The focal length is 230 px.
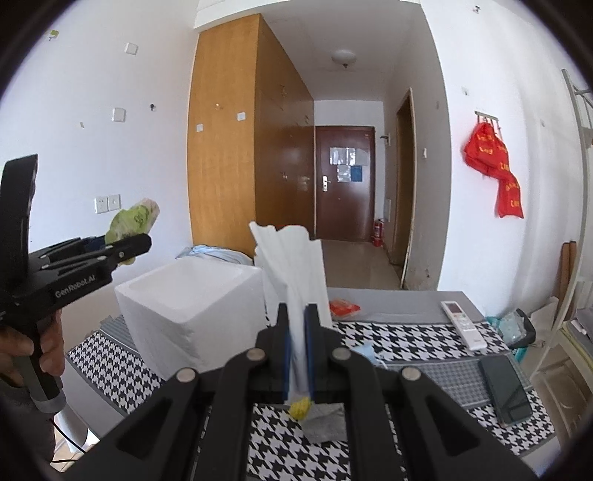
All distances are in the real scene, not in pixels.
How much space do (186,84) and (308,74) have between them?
5.943 ft

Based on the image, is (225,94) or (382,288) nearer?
(225,94)

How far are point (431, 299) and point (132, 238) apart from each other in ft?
2.117

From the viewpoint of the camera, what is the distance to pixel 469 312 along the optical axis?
444 millimetres

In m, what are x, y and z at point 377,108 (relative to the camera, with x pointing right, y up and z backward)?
(1.391, 2.461, -3.166)

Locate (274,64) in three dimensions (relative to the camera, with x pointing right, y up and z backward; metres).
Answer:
(-0.204, 1.664, -1.503)

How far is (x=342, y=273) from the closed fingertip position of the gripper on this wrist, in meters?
2.537

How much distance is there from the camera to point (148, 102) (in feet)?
3.298

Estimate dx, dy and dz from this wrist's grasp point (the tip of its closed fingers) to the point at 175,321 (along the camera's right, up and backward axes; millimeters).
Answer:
(-126, -36, -73)

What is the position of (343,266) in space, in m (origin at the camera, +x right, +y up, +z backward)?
(0.579, -0.191, -2.824)

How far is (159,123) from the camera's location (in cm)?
116.1

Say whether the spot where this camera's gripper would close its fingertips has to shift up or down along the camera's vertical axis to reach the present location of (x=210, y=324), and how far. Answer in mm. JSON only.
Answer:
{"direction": "down", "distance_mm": 47}

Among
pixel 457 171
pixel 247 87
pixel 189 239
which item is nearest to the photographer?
pixel 457 171

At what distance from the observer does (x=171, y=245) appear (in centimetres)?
148.2

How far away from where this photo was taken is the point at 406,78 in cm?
159.8

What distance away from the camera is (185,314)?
21.5 cm

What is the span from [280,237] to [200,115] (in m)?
1.766

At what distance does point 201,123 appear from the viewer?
55.71 inches

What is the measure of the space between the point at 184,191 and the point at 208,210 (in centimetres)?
25.2

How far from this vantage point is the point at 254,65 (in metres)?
1.202

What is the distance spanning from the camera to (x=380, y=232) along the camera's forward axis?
141.30 inches

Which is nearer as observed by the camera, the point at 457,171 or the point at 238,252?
the point at 457,171

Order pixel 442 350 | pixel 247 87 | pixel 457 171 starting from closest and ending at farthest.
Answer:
1. pixel 442 350
2. pixel 457 171
3. pixel 247 87

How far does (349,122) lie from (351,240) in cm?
209.9

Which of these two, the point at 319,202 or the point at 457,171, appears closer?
the point at 457,171

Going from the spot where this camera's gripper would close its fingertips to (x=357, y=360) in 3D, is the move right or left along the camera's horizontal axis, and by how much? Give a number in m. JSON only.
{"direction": "right", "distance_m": 0.020}

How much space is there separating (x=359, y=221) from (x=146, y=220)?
152.35 inches
